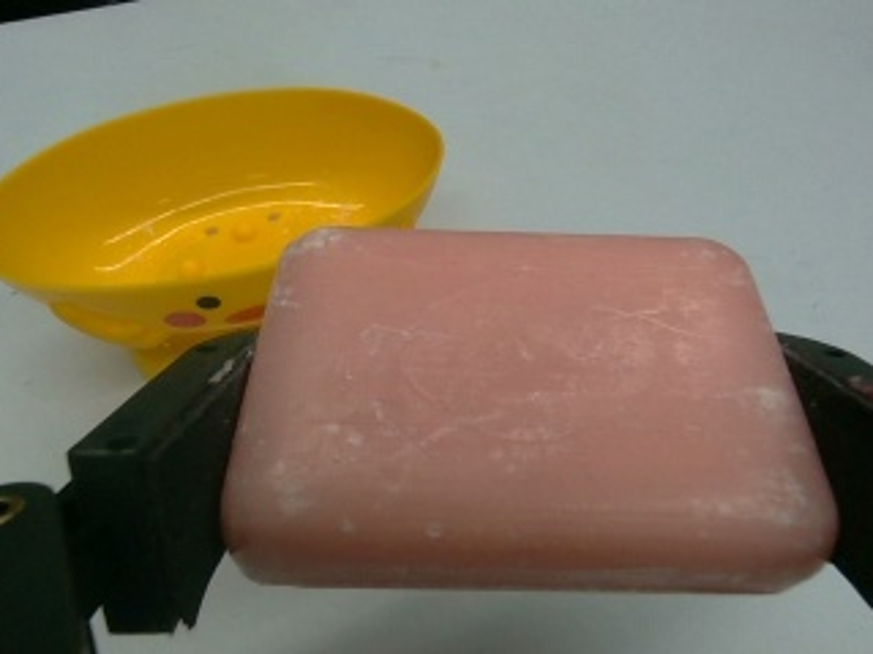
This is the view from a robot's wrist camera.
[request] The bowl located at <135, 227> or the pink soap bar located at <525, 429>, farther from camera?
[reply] the bowl
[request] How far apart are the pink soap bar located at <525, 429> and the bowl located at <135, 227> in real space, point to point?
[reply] 16.3 centimetres
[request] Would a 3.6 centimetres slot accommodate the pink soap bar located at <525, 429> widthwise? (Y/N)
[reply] N
